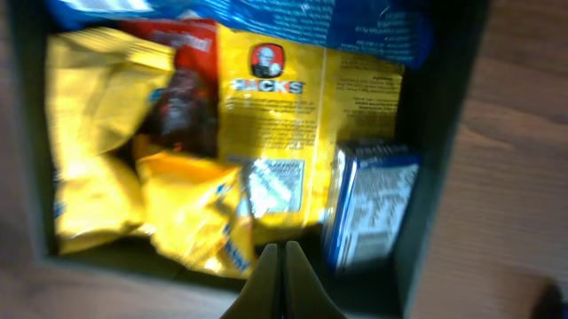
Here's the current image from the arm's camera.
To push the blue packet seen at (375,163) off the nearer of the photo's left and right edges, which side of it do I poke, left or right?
left
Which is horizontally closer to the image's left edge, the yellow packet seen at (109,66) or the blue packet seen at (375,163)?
the yellow packet
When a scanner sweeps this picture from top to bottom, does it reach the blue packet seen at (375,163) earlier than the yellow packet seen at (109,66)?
no
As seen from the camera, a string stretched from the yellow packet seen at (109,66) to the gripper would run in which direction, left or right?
right
